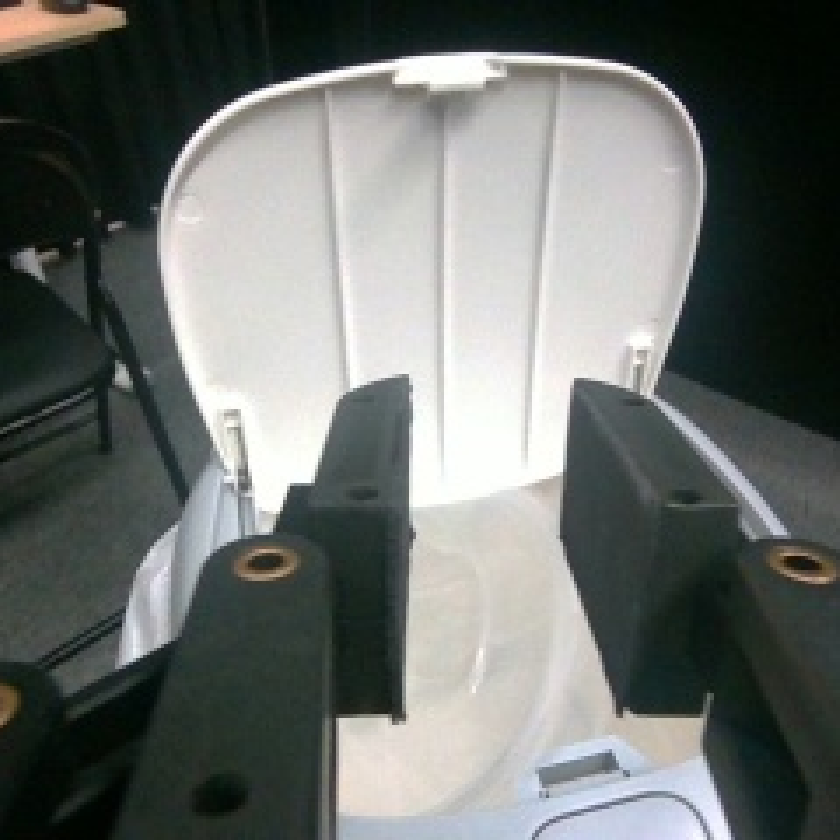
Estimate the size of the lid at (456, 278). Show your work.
Physical size ~ 16.9 cm
Opposite edges: (170, 291), (687, 269)
Size in pixels = sqrt((687 - 170)**2 + (291 - 269)**2) = 517 px
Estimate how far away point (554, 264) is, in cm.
24.6
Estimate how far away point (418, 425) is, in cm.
26.8
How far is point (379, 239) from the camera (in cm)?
22.7
